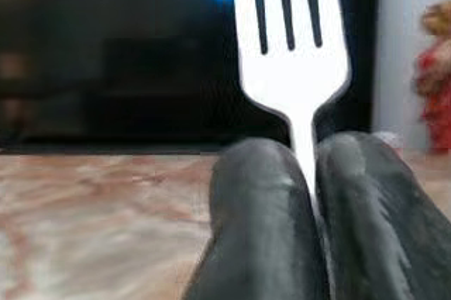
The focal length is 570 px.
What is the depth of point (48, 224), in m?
0.669
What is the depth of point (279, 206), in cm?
7.5
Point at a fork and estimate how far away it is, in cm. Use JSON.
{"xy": [288, 80], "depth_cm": 11.4}
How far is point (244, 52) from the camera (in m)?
0.123
